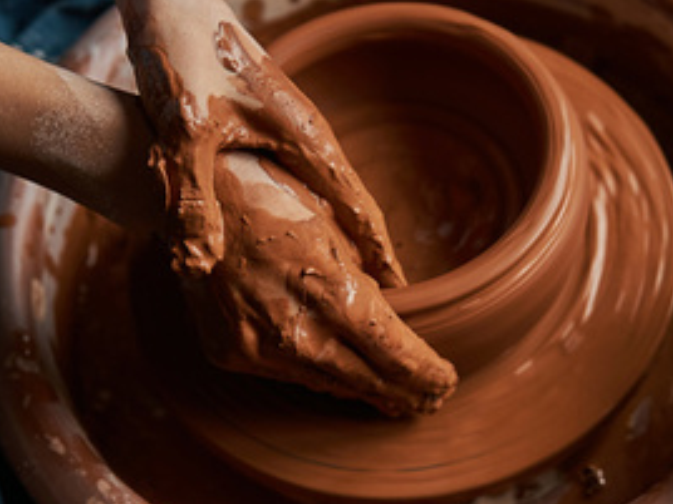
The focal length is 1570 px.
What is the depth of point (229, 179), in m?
0.750
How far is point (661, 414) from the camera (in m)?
0.881
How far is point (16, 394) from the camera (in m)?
0.849
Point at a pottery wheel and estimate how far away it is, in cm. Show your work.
Position in the image: (500, 374)
Edges: (229, 460), (671, 179)
Size in pixels = √((671 - 229)² + (460 - 179)²) = 524 px
Real size ≈ 28.9 cm
Depth = focal length × real size / size in pixels = 1570 × 28.9 / 524 = 86.6 cm
